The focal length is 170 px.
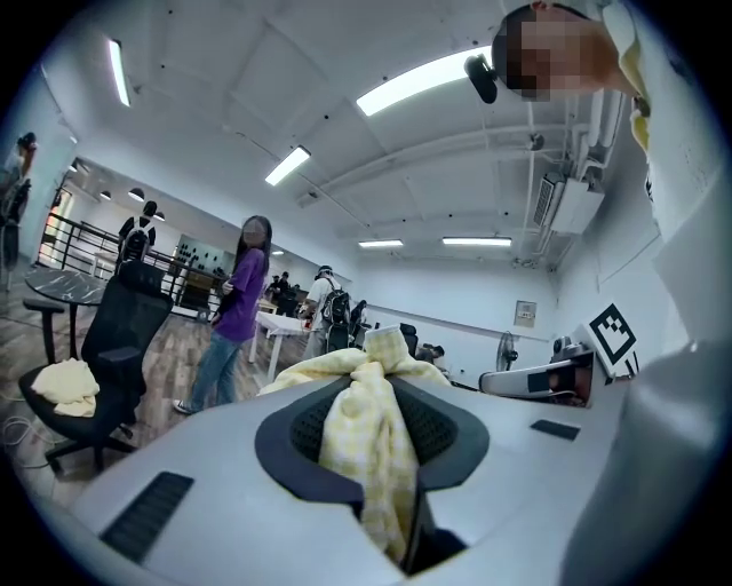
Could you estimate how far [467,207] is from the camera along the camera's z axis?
3214mm

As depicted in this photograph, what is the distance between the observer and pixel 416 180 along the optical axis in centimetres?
304.9

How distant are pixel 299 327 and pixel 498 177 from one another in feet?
13.199

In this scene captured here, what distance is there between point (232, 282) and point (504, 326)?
535.9cm

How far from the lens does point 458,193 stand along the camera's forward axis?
299.1 cm

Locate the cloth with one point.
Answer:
(367, 452)

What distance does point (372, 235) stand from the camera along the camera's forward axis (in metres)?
5.595

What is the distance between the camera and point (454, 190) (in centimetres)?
293.9

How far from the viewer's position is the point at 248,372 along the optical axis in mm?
2086

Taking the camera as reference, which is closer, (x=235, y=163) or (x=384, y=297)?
(x=235, y=163)

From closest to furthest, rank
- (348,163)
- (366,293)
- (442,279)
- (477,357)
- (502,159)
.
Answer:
1. (502,159)
2. (348,163)
3. (477,357)
4. (442,279)
5. (366,293)

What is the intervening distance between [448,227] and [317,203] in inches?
150.83

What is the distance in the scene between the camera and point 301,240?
5.308 metres

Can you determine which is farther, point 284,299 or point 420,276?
point 420,276

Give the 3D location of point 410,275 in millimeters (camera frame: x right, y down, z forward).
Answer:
(1534, -575, 6061)

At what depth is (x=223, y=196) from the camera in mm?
3311

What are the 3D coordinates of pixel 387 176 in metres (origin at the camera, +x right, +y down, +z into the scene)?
(0.383, -2.200, 2.951)

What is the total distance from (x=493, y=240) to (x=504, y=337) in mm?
1872
